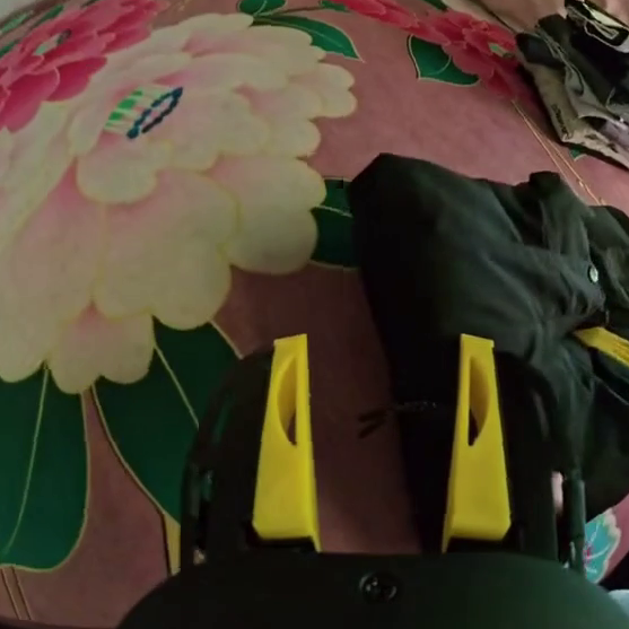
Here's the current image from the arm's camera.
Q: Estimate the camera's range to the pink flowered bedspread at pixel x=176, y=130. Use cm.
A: 33.0
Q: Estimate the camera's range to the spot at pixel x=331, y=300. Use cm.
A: 26.9
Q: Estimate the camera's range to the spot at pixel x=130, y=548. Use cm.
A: 18.8
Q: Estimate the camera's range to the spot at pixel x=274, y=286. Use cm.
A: 27.0
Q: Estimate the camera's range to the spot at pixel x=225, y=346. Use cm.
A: 24.9
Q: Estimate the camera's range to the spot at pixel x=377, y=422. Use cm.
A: 23.4
